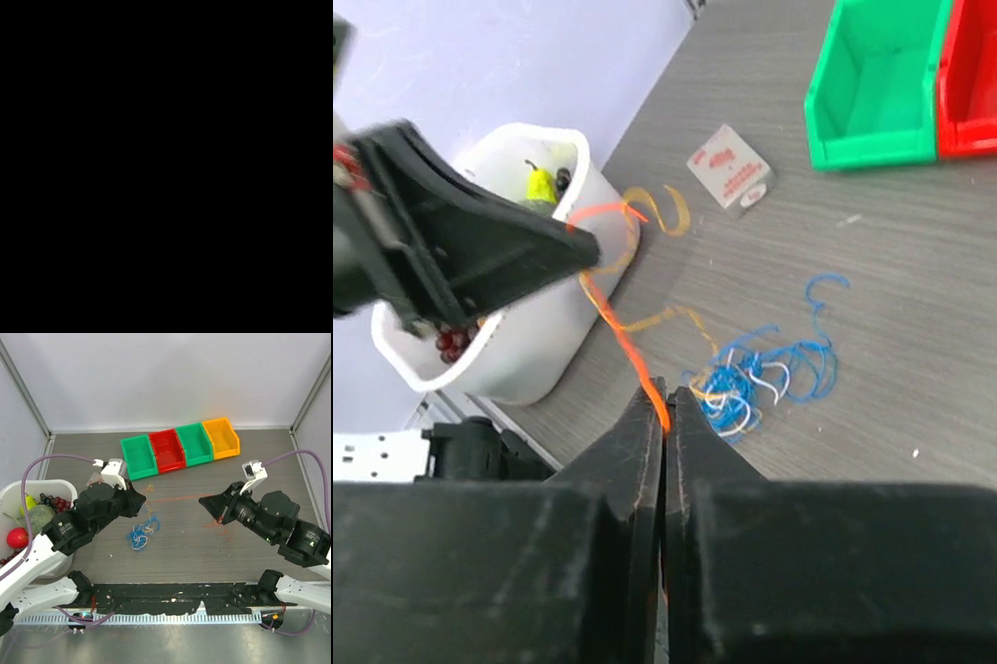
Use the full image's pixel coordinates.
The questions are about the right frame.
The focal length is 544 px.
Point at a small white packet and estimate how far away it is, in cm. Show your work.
Pixel: (729, 167)
Endpoints: (710, 193), (754, 150)
Span in the image = sqrt((754 - 710)**2 + (193 - 150)**2) = 62 px
Physical span ~ 6.9 cm
Depth = focal length * physical span / span in the image = 544 * 6.9 / 62 = 60.5 cm
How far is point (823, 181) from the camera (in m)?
0.578
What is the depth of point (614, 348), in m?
0.649
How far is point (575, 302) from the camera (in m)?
0.635
